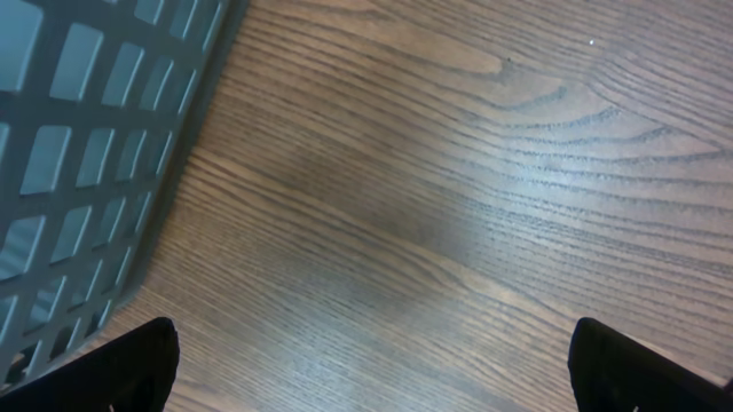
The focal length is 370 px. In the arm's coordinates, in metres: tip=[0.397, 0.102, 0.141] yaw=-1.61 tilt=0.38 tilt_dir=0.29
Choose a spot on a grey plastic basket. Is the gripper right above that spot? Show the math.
Grey plastic basket: at (110, 64)
Spot straight below the gripper: (396, 237)
Offset right in the image ≈ -0.105 m
Offset up in the image ≈ 0.084 m
Image right, in the arm's axes = (cos(yaw), sin(yaw)) = (cos(-1.61), sin(-1.61)) = (-0.039, -0.999)
Image up, in the arm's axes = (-sin(yaw), cos(yaw)) = (0.999, -0.039)
Move = offset right · image right + offset up · image up = -0.105 · (-0.039, -0.999) + 0.084 · (0.999, -0.039) = (0.088, 0.102) m
Goal = tip + move = (0.397, 0.102) + (0.088, 0.102) = (0.485, 0.204) m
Length of the move = √(0.088² + 0.102²) = 0.135 m
Lined up (within 0.02 m)? 0.135 ≥ 0.02, so no
